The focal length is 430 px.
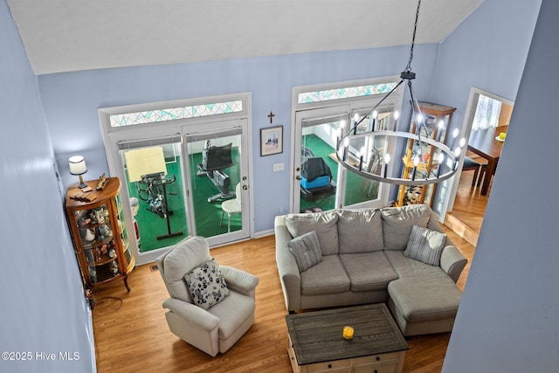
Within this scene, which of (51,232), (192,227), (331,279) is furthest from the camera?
(192,227)

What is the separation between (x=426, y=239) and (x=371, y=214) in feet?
2.47

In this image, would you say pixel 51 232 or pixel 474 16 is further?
pixel 474 16

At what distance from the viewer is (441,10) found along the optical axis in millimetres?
5645

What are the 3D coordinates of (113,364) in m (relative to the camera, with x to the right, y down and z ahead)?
(-1.77, 1.91, 4.64)

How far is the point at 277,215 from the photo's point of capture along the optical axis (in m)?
6.77

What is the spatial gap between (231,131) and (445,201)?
3640 mm

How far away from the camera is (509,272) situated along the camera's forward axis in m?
0.91

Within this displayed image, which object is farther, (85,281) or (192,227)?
(192,227)

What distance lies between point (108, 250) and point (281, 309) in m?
2.24

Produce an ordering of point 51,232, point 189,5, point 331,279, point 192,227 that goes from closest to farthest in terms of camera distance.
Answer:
point 51,232 < point 189,5 < point 331,279 < point 192,227

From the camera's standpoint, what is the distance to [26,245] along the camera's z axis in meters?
2.14

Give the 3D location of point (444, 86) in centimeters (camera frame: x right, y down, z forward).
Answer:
(252, -154, 663)

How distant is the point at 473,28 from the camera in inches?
235

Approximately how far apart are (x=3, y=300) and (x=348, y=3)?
14.9ft

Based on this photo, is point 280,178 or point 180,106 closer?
point 180,106

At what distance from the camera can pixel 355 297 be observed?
5238 millimetres

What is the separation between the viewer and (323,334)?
173 inches

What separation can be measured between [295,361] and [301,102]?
3.43 meters

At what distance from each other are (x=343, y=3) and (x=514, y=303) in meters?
4.61

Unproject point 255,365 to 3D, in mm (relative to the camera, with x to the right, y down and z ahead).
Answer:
(-256, 1908, 4625)

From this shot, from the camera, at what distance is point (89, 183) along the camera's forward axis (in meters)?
5.14

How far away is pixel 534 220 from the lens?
0.83 meters
